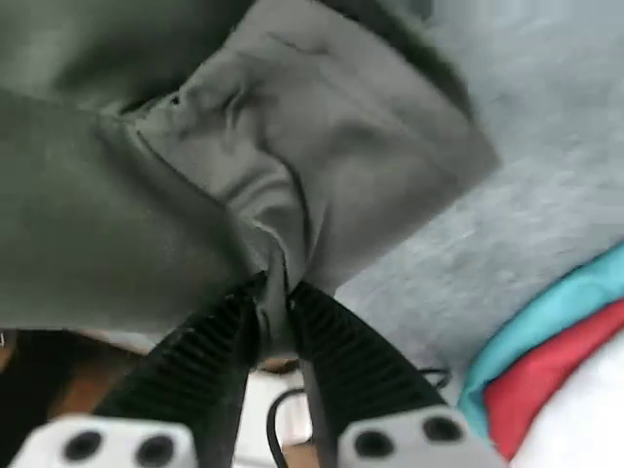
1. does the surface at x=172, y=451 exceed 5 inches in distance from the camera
no
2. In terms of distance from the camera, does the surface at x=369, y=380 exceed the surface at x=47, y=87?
no
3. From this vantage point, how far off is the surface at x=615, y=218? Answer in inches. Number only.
7.0
